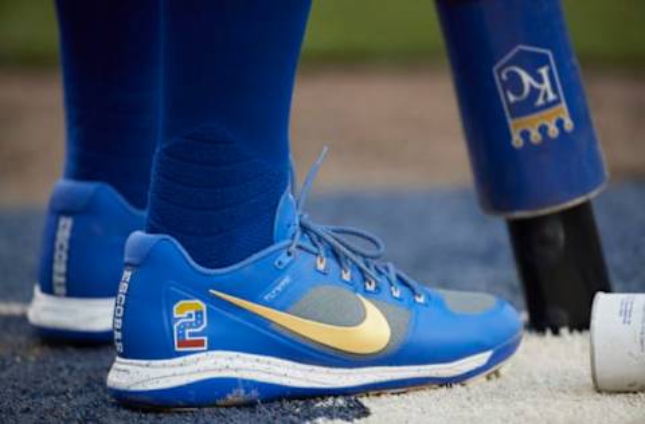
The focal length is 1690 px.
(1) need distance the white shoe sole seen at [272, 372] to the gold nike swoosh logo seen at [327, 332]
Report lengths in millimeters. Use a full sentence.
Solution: The gold nike swoosh logo seen at [327, 332] lies at a distance from the white shoe sole seen at [272, 372] of about 51 mm.
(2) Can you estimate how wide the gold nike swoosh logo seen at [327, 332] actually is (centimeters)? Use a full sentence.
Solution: Measured across, the gold nike swoosh logo seen at [327, 332] comes to 4.3 cm.
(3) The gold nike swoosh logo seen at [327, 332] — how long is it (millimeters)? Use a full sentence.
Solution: Judging from the image, the gold nike swoosh logo seen at [327, 332] is about 136 mm long.
